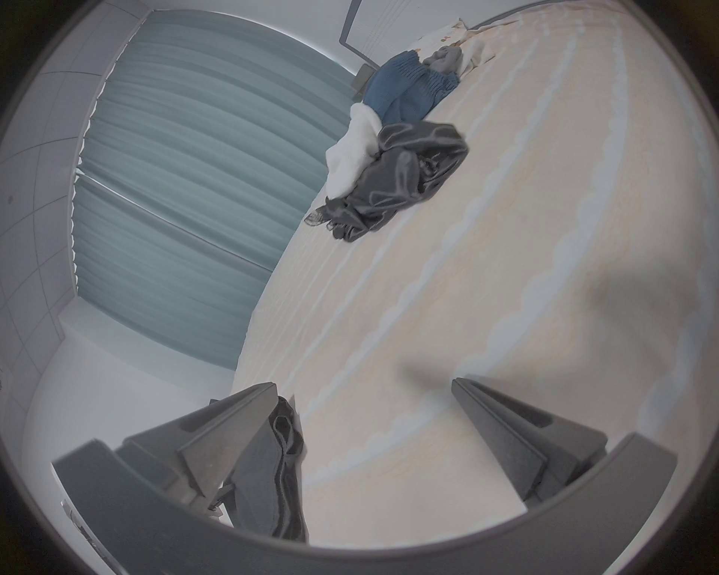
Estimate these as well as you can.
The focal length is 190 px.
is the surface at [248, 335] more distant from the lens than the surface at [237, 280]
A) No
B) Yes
A) No
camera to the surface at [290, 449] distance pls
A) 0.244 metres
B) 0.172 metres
B) 0.172 metres
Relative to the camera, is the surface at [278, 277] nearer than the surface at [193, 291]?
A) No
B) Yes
B) Yes
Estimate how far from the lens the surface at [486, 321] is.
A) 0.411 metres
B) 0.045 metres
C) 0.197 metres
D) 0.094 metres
D) 0.094 metres
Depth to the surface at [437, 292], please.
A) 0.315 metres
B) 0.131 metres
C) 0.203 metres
B) 0.131 metres
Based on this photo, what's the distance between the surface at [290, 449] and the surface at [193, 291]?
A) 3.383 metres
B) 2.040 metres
B) 2.040 metres
